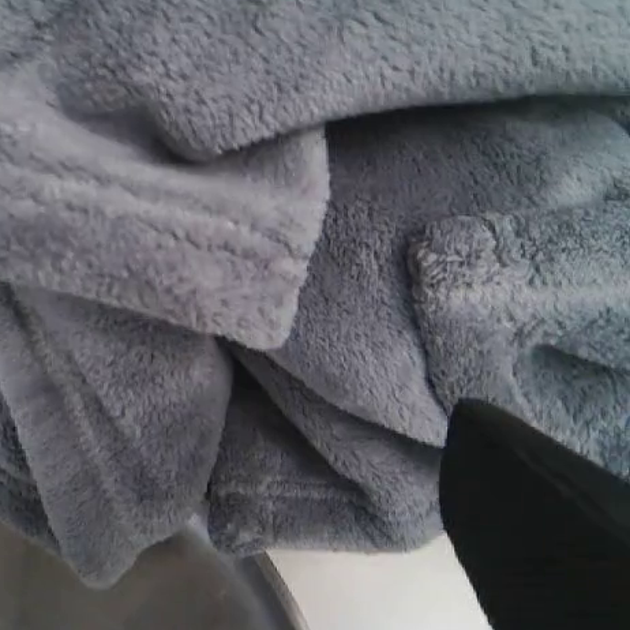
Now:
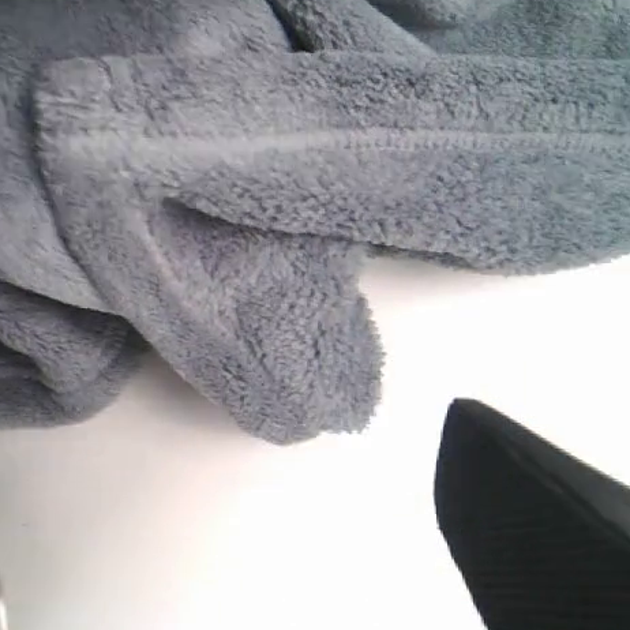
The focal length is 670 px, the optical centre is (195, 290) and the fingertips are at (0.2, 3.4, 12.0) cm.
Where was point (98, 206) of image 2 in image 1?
[478, 355]
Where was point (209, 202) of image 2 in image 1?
[591, 348]
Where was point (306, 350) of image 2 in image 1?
out of view
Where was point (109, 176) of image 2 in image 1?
[492, 327]
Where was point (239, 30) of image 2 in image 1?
[610, 174]
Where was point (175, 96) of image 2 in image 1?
[562, 248]
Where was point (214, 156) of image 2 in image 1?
[600, 303]
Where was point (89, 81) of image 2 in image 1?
[474, 239]
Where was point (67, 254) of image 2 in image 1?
[433, 397]
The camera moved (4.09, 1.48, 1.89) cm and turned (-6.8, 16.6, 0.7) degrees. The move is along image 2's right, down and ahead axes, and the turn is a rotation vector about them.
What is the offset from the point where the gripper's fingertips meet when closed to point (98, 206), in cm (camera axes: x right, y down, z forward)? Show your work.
Same point in image 1: (478, 355)
Lens distortion: small
Without the rotation = (478, 355) rotated by (6.8, -16.6, -0.7) degrees = (268, 271)
Parallax in x = 268 − 98 = 170 px
Pixels from centre = 268 − 195 = 73 px
Depth = (focal length × move right − pixels from centre × move ahead) ÷ parallax = (670 × 4.09 − 73 × 1.89) ÷ 170 = (2740.3 − 137.97) ÷ 170 = 2602.33 ÷ 170 = 15.3 cm
Right of the camera = (x − centre x) × depth ÷ focal length = (98 − 195) × 15.3 ÷ 670 = -2.2 cm
Down from the camera = (y − centre y) × depth ÷ focal length = (206 − 290) × 15.3 ÷ 670 = -1.9 cm
Offset = (right, down, depth) − fingertips = (-2.2, -1.9, 15.3) − (0.2, 3.4, 12.0) = (-2.4, -5.3, 3.3) cm
Between the fingers? no
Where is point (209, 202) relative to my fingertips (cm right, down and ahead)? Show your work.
Same point in image 1: (591, 348)
Lens distortion: small
Without the rotation = (591, 348) rotated by (6.8, -16.6, -0.7) degrees = (361, 263)
Parallax in x = 361 − 209 = 152 px
Pixels from centre = 361 − 195 = 166 px
Depth = (focal length × move right − pixels from centre × move ahead) ÷ parallax = (670 × 4.09 − 166 × 1.89) ÷ 152 = (2740.3 − 313.74) ÷ 152 = 2426.56 ÷ 152 = 16.0 cm
Right of the camera = (x − centre x) × depth ÷ focal length = (209 − 195) × 16.0 ÷ 670 = 0.3 cm
Down from the camera = (y − centre y) × depth ÷ focal length = (202 − 290) × 16.0 ÷ 670 = -2.1 cm
Offset = (right, down, depth) − fingertips = (0.3, -2.1, 16.0) − (0.2, 3.4, 12.0) = (0.1, -5.5, 4.0) cm
Between the fingers? no
